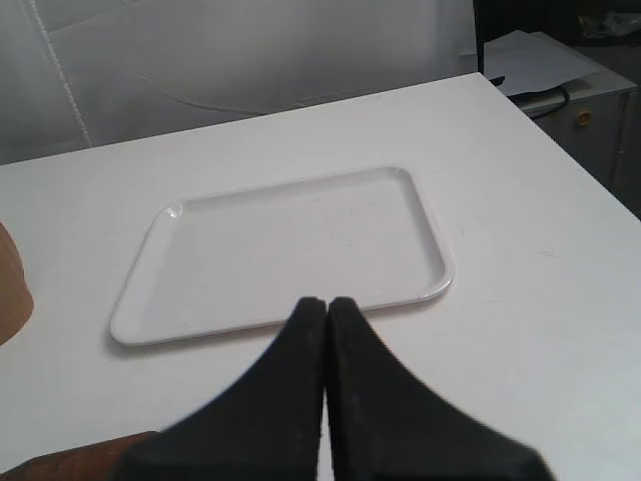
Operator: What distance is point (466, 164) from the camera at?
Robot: about 20.3 in
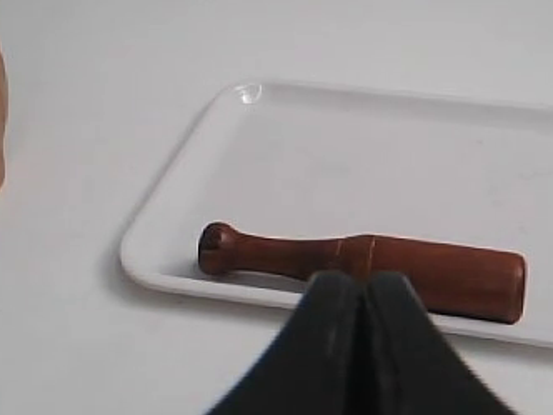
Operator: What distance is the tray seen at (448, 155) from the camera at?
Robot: about 18.8 in
